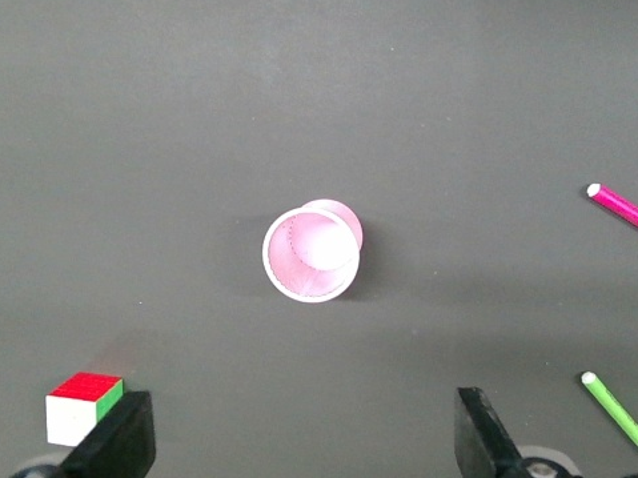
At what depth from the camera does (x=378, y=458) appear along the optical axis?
61.0 centimetres

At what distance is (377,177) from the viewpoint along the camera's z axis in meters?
0.55

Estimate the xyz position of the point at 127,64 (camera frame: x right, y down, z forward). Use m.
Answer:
(-0.209, -0.191, 0.565)

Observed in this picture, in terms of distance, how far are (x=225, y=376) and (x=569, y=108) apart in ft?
1.57

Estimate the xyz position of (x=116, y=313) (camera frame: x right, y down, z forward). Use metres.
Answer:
(-0.242, 0.089, 0.627)

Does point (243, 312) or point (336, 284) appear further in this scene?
point (243, 312)

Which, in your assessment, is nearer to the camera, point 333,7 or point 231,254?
point 333,7

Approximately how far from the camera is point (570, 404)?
56.0 centimetres

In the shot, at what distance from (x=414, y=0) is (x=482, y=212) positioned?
226 millimetres

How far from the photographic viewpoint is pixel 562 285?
0.54 metres

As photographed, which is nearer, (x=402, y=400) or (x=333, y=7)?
(x=333, y=7)

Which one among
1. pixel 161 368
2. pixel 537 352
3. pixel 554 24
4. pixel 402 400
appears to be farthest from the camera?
pixel 161 368

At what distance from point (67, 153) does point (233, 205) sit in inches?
8.01

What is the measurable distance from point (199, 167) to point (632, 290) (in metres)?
0.48

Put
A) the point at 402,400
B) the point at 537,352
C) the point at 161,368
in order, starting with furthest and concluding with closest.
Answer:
the point at 161,368, the point at 402,400, the point at 537,352

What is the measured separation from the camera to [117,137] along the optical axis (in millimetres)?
583

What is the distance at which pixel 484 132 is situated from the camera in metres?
0.52

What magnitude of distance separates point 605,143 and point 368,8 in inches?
10.80

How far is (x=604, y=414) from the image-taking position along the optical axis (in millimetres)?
557

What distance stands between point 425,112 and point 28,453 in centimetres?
65.8

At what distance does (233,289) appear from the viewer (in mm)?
597

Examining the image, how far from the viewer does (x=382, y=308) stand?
57.3 centimetres

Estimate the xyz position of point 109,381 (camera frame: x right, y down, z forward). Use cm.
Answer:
(-25.3, 17.2, 63.6)
